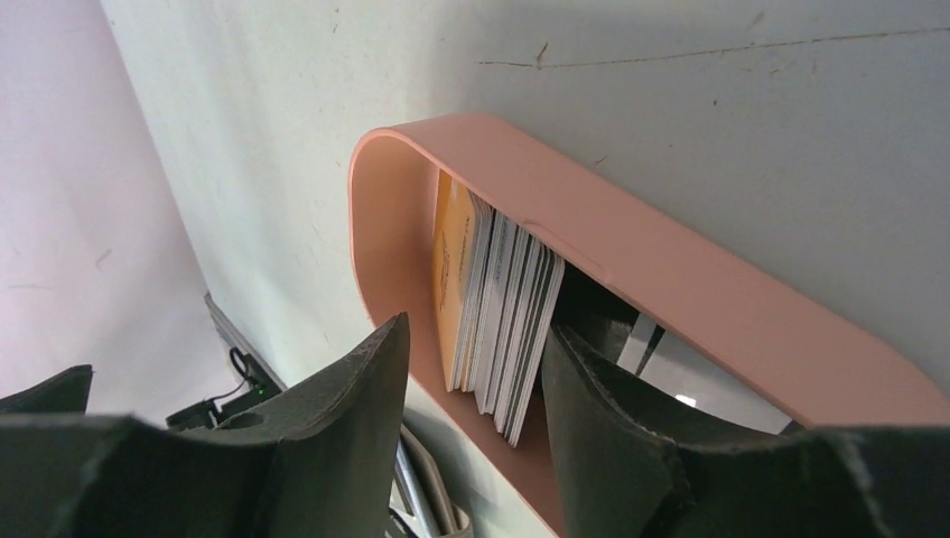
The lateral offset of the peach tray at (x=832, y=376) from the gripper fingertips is 71 mm to the right.
